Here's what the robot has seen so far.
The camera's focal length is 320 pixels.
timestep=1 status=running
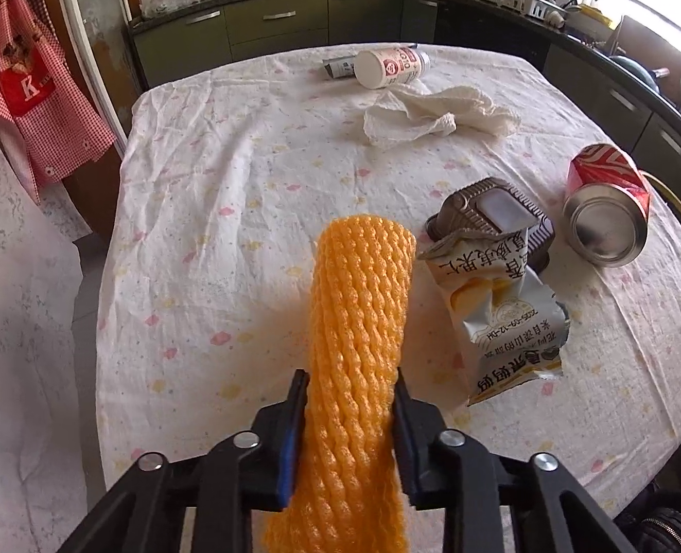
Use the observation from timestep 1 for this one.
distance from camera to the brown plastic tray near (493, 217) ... 0.159 meters
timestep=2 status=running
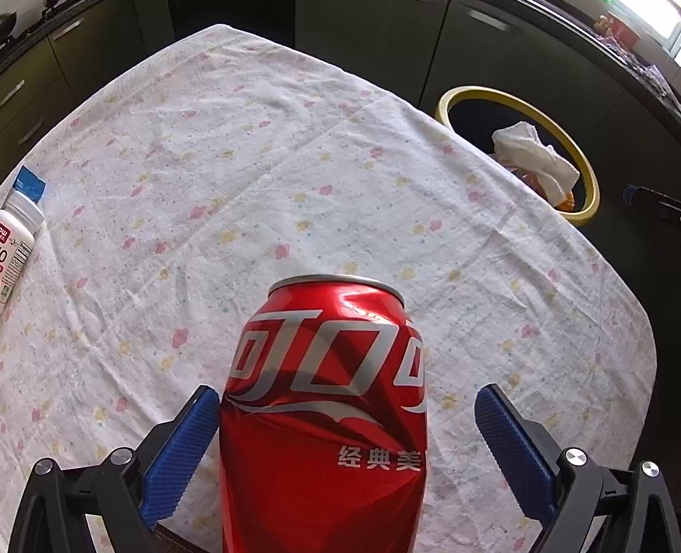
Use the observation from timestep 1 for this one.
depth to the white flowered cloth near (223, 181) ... 0.216 meters
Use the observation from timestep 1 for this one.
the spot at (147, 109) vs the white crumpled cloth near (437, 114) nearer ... the white crumpled cloth near (437, 114)
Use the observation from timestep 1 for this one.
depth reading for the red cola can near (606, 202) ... 0.142 meters
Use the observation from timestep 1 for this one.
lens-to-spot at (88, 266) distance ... 1.046 meters
